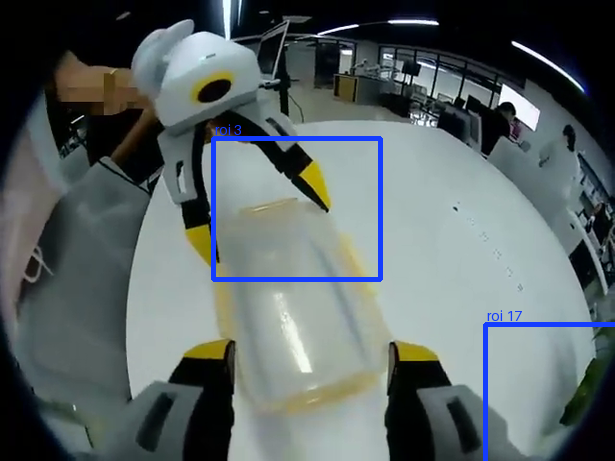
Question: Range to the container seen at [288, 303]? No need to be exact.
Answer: 19 cm

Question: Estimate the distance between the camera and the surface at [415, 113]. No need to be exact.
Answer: 331 cm

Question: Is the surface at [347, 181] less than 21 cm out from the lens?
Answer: No

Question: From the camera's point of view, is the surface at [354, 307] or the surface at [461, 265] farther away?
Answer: The surface at [461, 265]

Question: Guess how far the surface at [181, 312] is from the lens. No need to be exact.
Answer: 20 cm

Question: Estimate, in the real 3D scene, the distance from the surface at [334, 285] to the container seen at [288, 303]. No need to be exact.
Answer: 6 cm

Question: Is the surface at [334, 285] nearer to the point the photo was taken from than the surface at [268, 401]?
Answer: No

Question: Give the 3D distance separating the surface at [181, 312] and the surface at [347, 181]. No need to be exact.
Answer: 34 cm

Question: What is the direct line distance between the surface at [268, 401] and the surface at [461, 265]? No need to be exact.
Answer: 31 cm

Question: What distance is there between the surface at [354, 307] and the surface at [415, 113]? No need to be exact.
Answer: 486 cm

